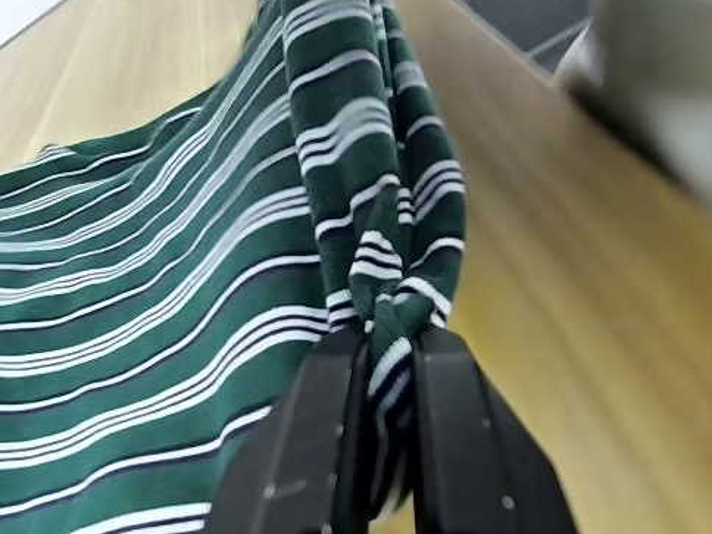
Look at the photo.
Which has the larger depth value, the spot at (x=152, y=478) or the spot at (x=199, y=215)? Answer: Seen from the camera, of the spot at (x=152, y=478) and the spot at (x=199, y=215) the further one is the spot at (x=199, y=215).
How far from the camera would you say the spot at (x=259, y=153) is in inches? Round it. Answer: The distance between the lens and the spot at (x=259, y=153) is 6in.
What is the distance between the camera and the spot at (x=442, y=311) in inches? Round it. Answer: The spot at (x=442, y=311) has a depth from the camera of 4in.
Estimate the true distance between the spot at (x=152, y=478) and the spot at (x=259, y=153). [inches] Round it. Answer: Taking depth into account, the spot at (x=152, y=478) and the spot at (x=259, y=153) are 4in apart.
